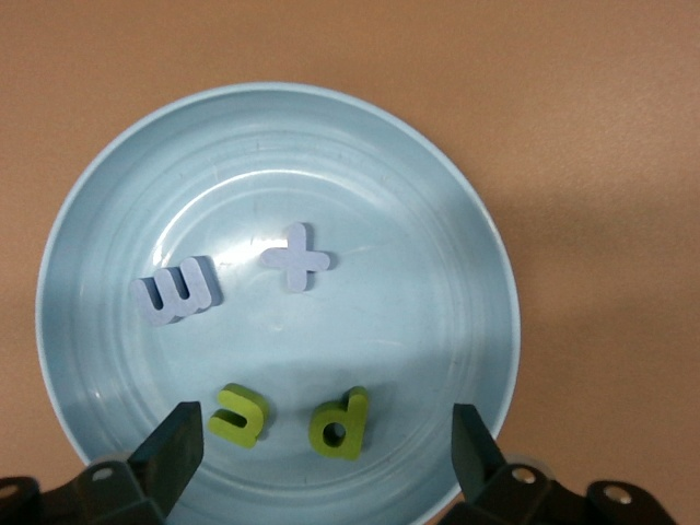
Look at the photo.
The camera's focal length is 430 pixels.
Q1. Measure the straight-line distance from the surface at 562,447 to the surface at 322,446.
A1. ~4.4 in.

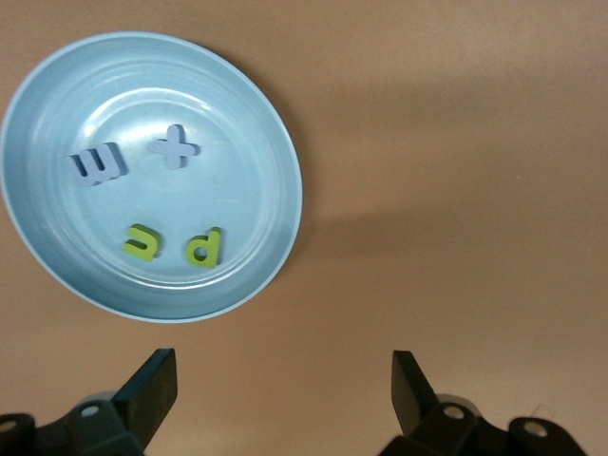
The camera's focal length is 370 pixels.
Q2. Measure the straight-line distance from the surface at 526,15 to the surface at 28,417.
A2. ~13.1 in.

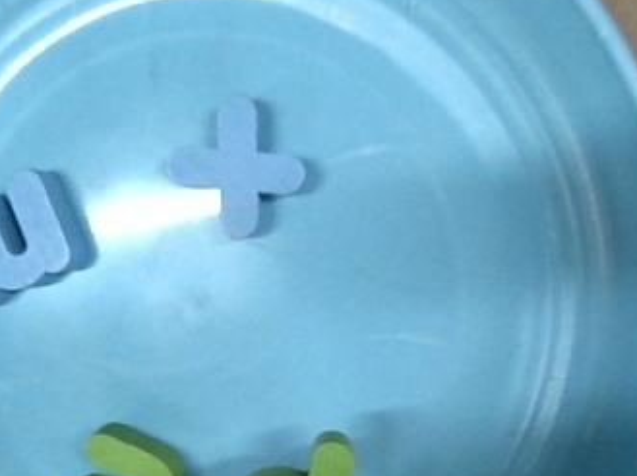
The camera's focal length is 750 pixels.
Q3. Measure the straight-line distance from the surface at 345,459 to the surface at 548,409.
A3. ~1.9 in.

